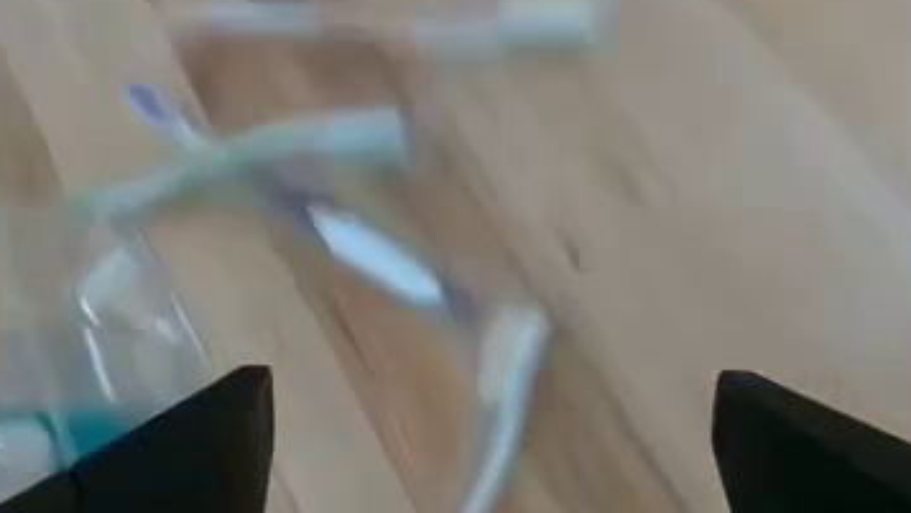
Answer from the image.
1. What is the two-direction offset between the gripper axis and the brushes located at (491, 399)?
0.5 inches right, 3.1 inches down.
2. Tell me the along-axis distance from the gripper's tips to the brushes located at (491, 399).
About 5.5 inches.
